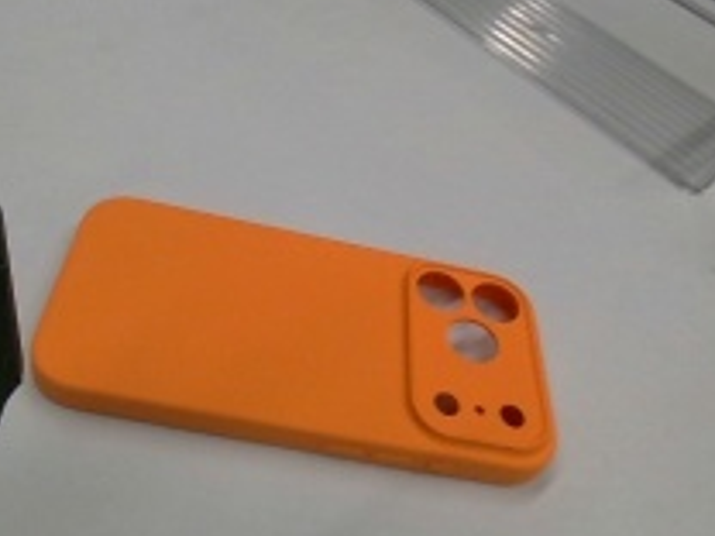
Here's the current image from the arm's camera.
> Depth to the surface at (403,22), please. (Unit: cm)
39.6
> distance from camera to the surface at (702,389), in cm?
27.4
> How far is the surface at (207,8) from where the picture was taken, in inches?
14.0
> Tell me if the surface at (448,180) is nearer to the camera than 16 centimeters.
no
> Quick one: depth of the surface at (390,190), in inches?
11.8
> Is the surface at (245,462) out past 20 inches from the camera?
no
